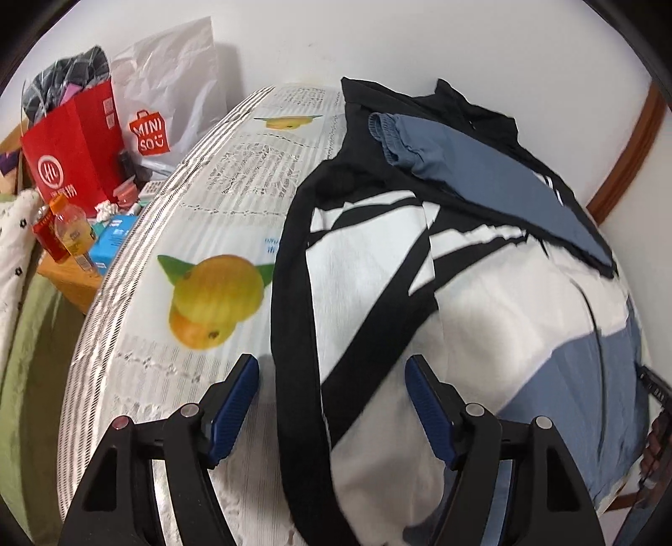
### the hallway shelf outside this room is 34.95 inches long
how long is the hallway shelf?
the hallway shelf is 34.95 inches long.

### which is nearer, the spot at pixel 144,202 or the spot at pixel 283,442
The spot at pixel 283,442

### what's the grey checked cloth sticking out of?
the red bag

### depth from camera for the spot at pixel 233,111
Roughly is fine.
Approximately 28 cm

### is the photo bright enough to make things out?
yes, it's evenly lit and the main things are easy to see.

### Which one is closer to the lens, the white Miniso bag at pixel 168,105 or the point at pixel 388,139, in this image?
The point at pixel 388,139

### how far away is the white Miniso bag at pixel 168,105 from the point at pixel 388,139
Roughly is fine.
Approximately 37 cm

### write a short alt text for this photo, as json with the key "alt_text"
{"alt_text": "a black, white and blue garment laid out on a newspaper-print cover with fruit pictures, with shopping bags and bottles off to the left"}

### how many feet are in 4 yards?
there are 12 feet in 4 yards.

